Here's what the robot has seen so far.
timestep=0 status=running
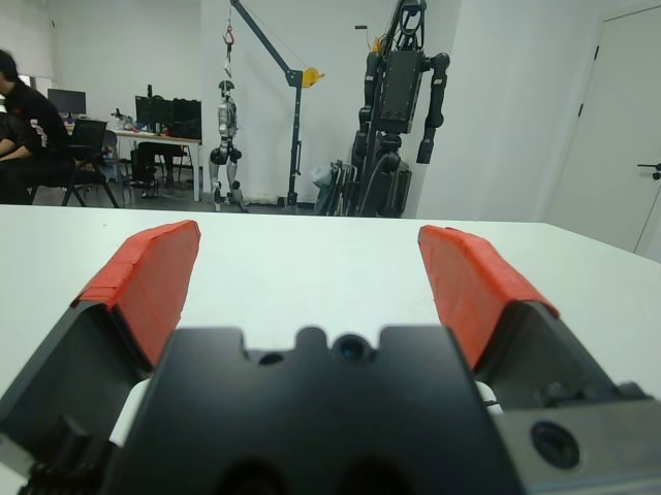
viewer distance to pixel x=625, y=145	2.12 m
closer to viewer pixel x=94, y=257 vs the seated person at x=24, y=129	Pixel x=94, y=257
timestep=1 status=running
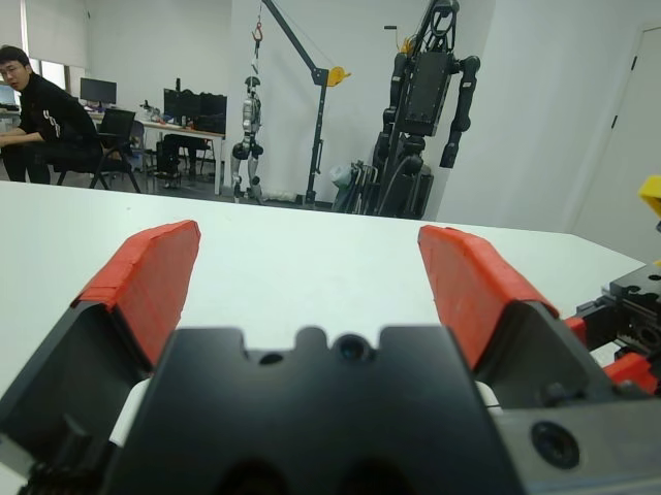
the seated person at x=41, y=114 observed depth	1.92 m
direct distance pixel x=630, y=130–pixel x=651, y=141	0.16 m
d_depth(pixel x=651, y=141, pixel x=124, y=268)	1.95 m
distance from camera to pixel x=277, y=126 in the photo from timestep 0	3.12 m
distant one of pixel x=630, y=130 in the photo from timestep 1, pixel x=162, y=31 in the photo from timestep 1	Pixel x=162, y=31 in the photo from timestep 1
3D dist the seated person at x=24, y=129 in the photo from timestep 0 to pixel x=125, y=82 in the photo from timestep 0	2.53 m
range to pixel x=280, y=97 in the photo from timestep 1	2.91 m
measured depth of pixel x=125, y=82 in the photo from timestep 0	3.81 m
